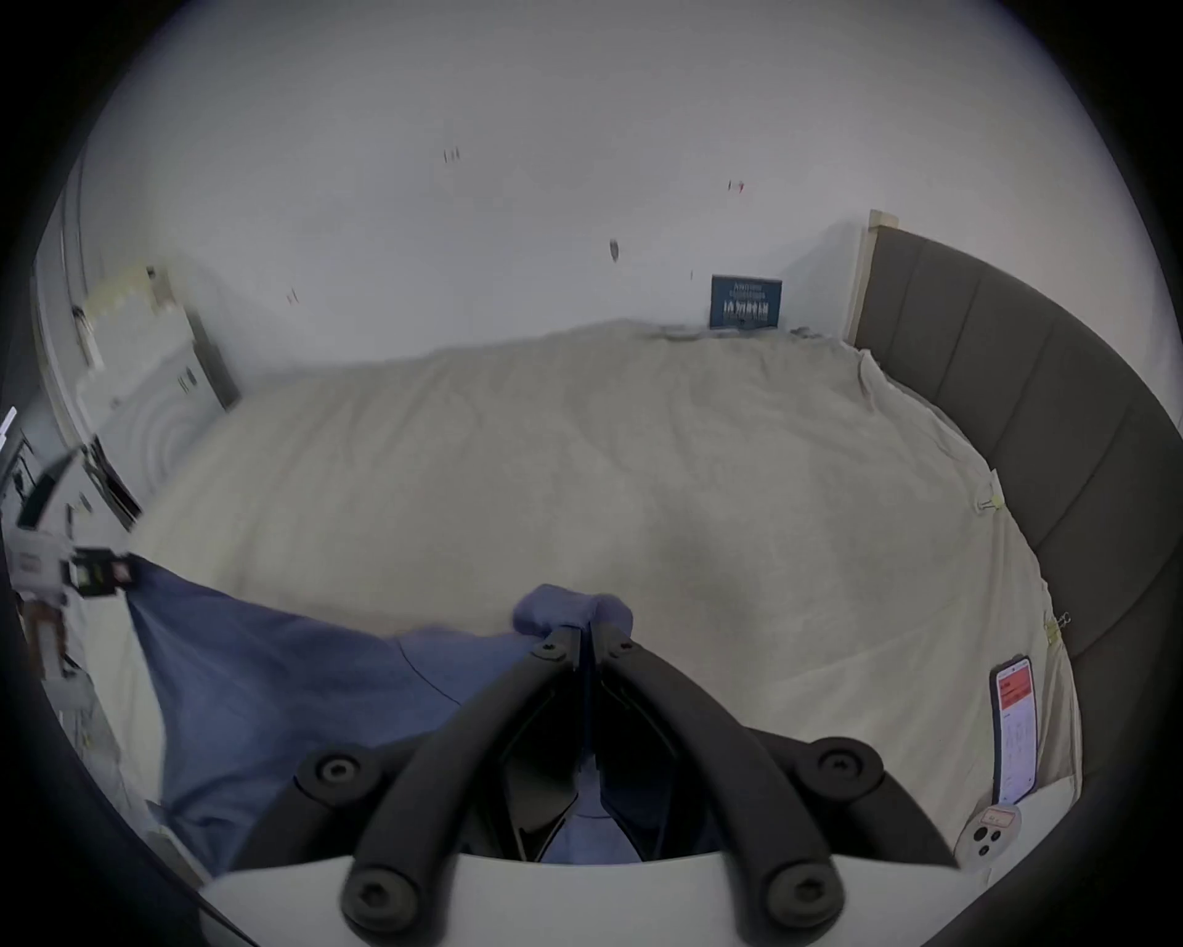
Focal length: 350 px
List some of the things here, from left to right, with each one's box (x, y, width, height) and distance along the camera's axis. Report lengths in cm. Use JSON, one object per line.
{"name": "beige bed sheet", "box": [87, 323, 994, 520], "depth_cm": 31.0}
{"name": "dark blue box", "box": [709, 276, 73, 53], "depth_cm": 72.0}

